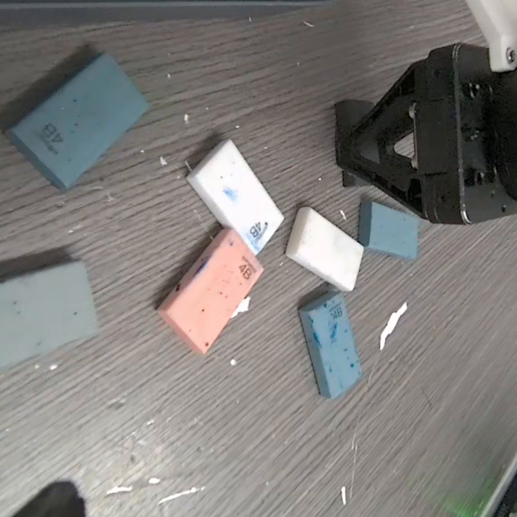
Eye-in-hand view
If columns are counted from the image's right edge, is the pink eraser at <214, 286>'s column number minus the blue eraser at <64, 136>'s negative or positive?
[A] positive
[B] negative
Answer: B
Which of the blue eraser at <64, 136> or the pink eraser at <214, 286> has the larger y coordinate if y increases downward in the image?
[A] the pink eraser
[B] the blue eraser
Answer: A
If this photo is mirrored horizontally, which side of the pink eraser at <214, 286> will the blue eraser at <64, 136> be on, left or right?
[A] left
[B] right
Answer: B
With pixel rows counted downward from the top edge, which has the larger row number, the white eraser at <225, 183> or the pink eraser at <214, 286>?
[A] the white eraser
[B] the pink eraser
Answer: B
